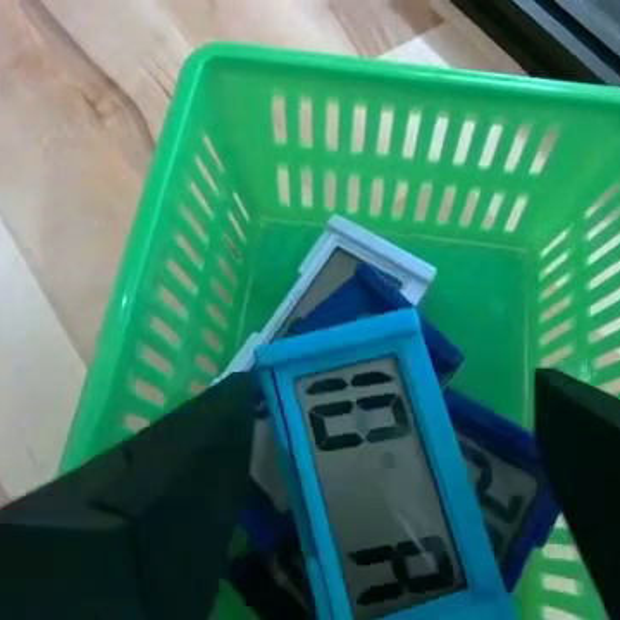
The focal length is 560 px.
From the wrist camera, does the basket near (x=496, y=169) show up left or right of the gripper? right
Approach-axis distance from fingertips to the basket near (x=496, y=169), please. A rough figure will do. approximately 6 cm
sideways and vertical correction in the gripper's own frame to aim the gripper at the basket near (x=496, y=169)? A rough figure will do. 3 cm right, 4 cm up
